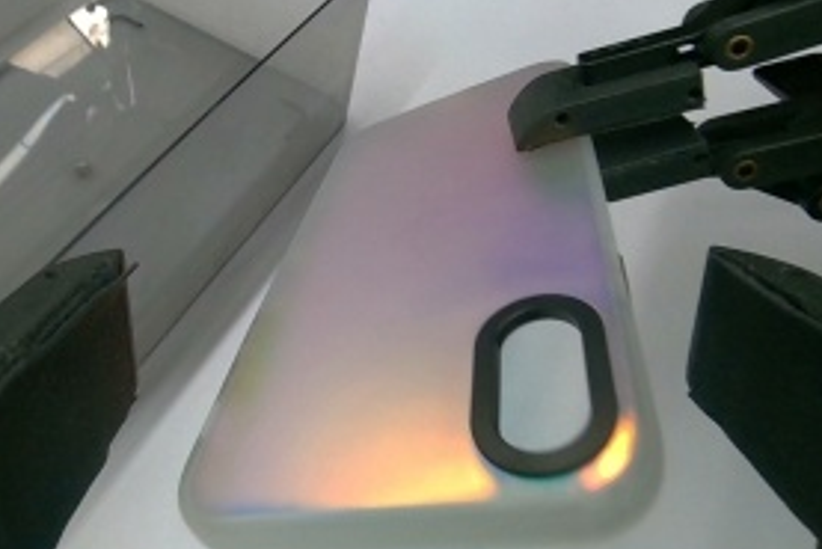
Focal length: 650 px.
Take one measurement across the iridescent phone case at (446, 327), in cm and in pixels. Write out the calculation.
Physical span ≈ 7.4 cm
Opposite edges: (229, 374), (624, 289)
Span in the image = √((624 − 229)² + (374 − 289)²) = 404 px
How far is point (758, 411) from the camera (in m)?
0.08
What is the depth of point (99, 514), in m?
0.22
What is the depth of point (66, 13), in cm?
35.3
